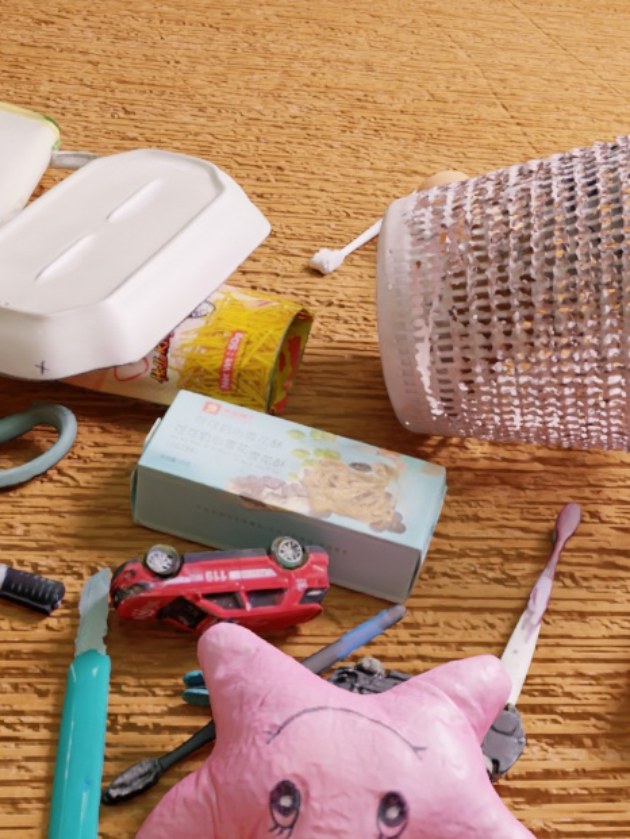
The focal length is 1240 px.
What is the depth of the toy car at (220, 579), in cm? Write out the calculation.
Opposite edges: (109, 595), (329, 580)
Physical size ≈ 11.9 cm
Size in the image = √((329 - 109)² + (595 - 580)²) = 221 px
Depth = focal length × physical size / size in the image = 1240 × 11.9 / 221 = 66.8 cm
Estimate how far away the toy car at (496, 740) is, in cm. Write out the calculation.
Opposite edges: (335, 667), (509, 771)
Physical size ≈ 10.3 cm
Size in the image = √((509 - 335)² + (771 - 667)²) = 203 px
Depth = focal length × physical size / size in the image = 1240 × 10.3 / 203 = 62.9 cm
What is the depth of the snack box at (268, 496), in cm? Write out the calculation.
Opposite edges: (141, 450), (431, 538)
Physical size ≈ 17.9 cm
Size in the image = √((431 - 141)² + (538 - 450)²) = 303 px
Depth = focal length × physical size / size in the image = 1240 × 17.9 / 303 = 73.3 cm
